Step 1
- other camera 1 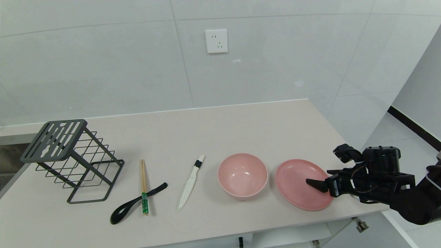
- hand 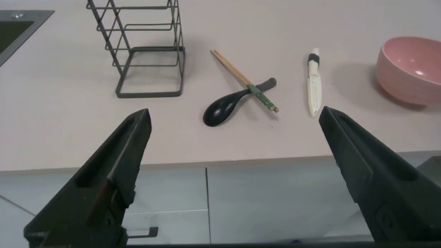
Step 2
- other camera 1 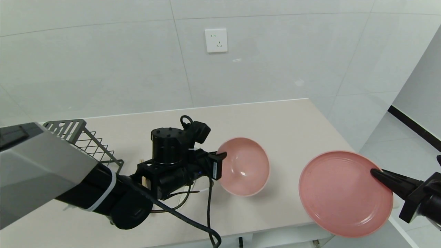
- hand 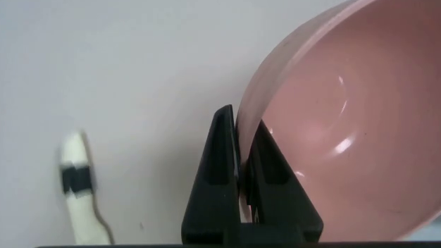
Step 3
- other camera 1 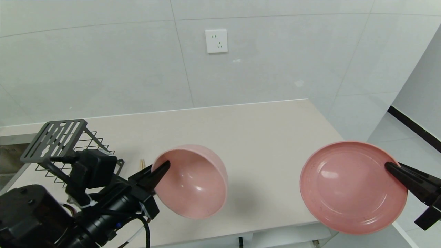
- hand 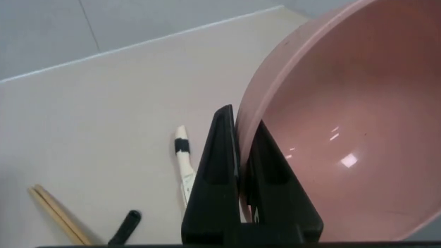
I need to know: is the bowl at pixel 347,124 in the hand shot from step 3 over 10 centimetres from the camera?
yes
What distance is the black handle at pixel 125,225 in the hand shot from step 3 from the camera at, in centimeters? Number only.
28.3
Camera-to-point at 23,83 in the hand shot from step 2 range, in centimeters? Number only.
23.9
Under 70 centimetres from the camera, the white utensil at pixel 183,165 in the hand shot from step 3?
yes
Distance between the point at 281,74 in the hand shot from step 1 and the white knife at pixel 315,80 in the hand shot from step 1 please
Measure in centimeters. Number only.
6.5
